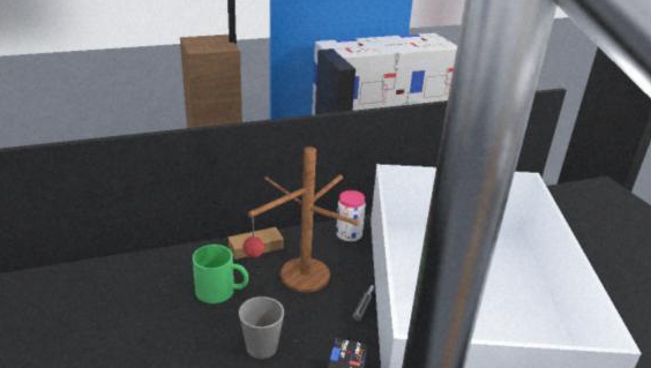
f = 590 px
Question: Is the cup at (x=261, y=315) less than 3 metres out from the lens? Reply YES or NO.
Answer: YES

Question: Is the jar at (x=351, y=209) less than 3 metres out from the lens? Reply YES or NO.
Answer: YES

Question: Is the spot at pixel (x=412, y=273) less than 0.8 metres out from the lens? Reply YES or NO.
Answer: NO

